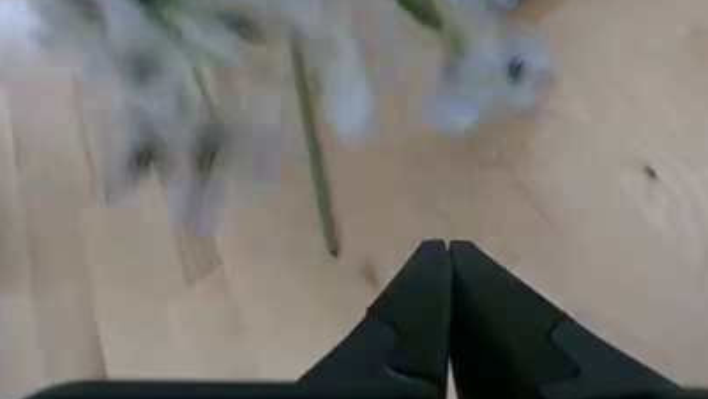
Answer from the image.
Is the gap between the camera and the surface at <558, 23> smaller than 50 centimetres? yes
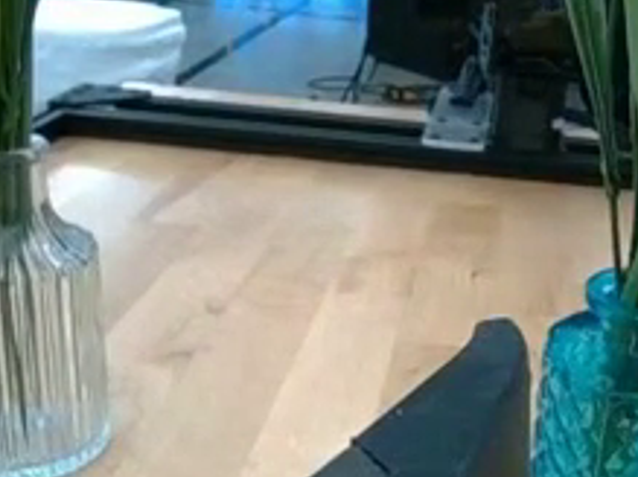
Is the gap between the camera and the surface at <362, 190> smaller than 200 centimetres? yes
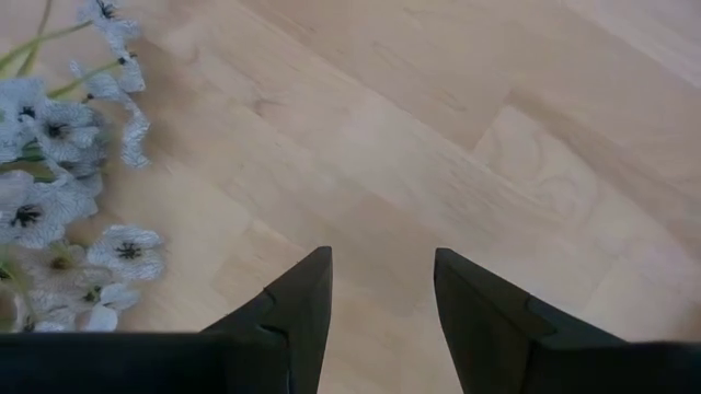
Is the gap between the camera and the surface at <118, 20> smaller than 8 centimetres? no
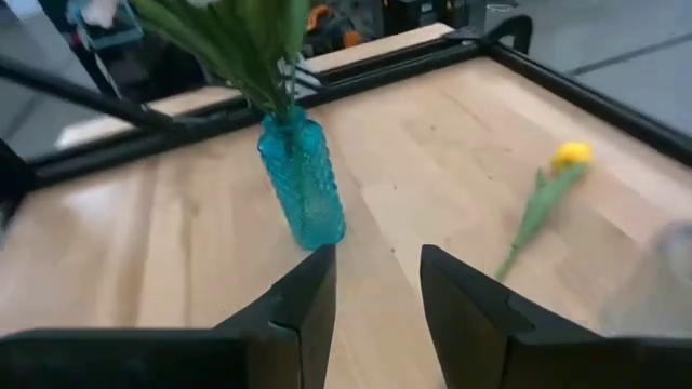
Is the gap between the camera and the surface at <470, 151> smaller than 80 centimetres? yes
